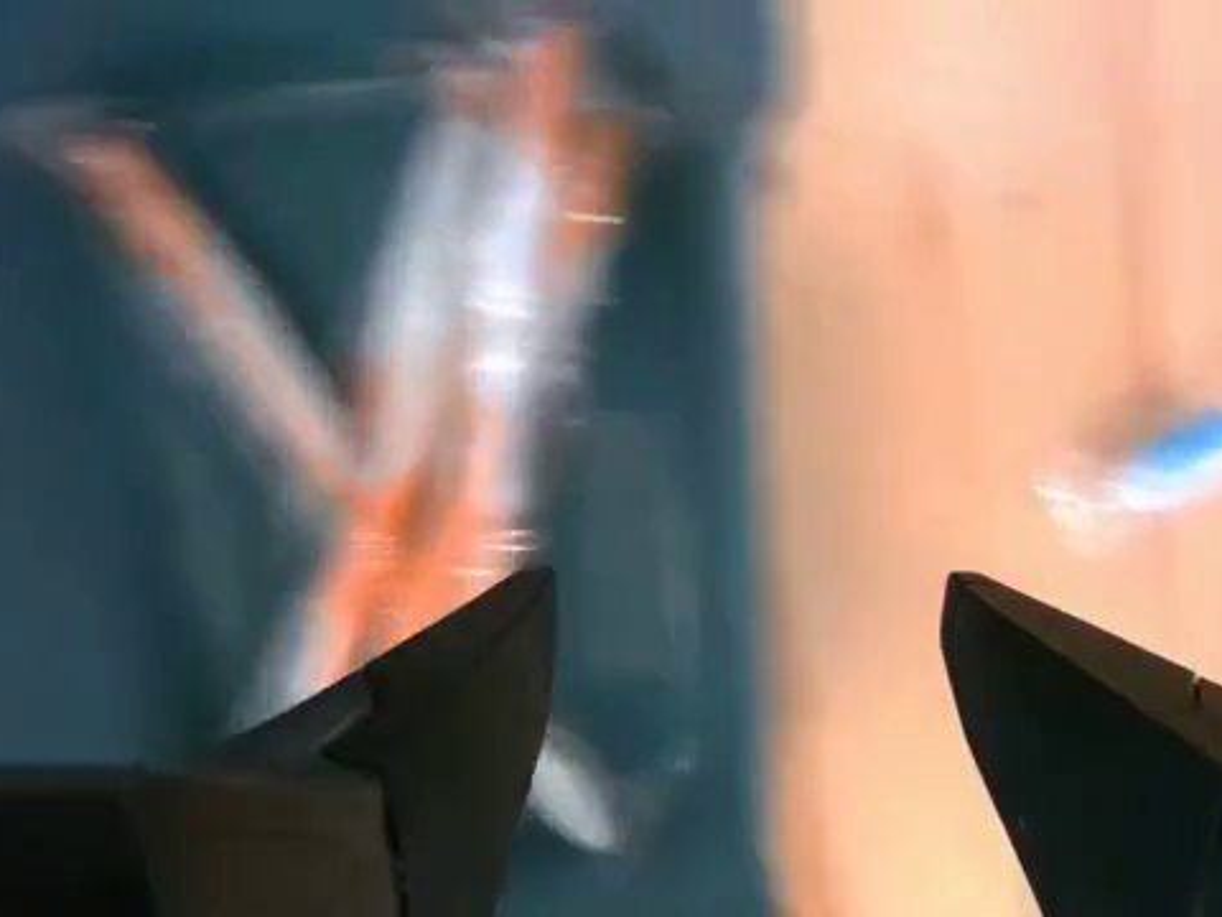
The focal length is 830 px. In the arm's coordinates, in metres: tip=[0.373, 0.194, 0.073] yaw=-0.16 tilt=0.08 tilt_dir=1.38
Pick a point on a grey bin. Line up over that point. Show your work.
Grey bin: pixel (90, 556)
Where the gripper would land: (719, 449)
Offset right in the picture ≈ -0.129 m
Offset up in the picture ≈ -0.016 m
Picture right, in the arm's axes = (cos(yaw), sin(yaw)) = (cos(-0.16), sin(-0.16)) = (0.987, -0.159)
Picture up, in the arm's axes = (-sin(yaw), cos(yaw)) = (0.159, 0.987)
Move = offset right × picture right + offset up × picture up = -0.129 × (0.987, -0.159) + (-0.016) × (0.159, 0.987) = (-0.130, 0.005) m
New position = tip + move = (0.373, 0.194) + (-0.130, 0.005) = (0.243, 0.199) m
Length of the move = √((-0.130)² + 0.005²) = 0.130 m
Lined up to begin with (within 0.02 m)? 0.130 ≥ 0.02, so no
